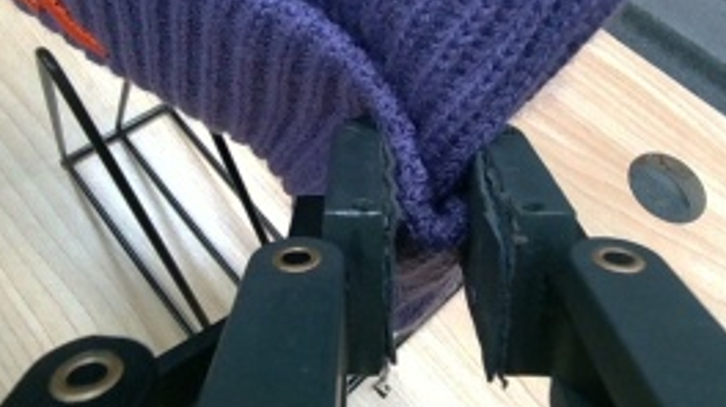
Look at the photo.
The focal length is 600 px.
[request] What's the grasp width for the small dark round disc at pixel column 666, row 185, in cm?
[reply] 4.9 cm wide.
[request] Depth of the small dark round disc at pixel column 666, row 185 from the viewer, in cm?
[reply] Somewhere near 37.2 cm.
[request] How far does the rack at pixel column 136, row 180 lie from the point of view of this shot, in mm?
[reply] Maybe 326 mm.
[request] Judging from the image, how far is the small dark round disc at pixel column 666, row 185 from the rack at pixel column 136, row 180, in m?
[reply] Best guess: 0.317 m.
